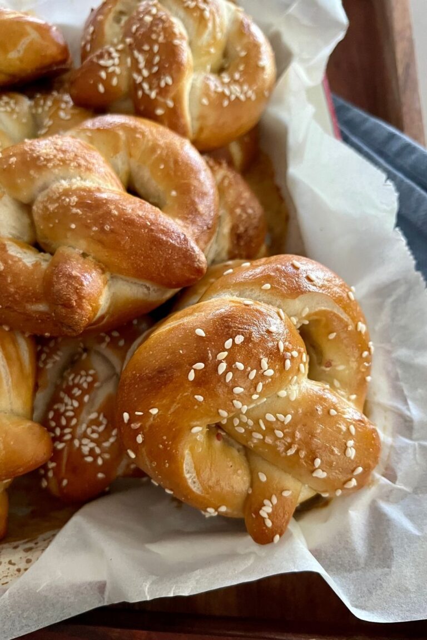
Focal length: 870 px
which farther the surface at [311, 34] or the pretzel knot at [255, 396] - The surface at [311, 34].
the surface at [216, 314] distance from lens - 30.4 cm.
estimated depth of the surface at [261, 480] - 31.8 cm.
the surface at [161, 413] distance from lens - 30.4 cm.
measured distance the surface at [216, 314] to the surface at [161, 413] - 4.0 cm.
